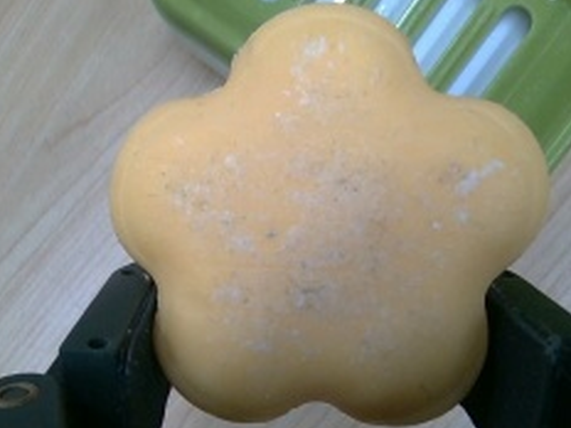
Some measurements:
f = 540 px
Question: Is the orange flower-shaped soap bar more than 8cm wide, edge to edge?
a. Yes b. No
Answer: b

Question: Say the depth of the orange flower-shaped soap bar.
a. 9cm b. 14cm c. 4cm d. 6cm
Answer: d

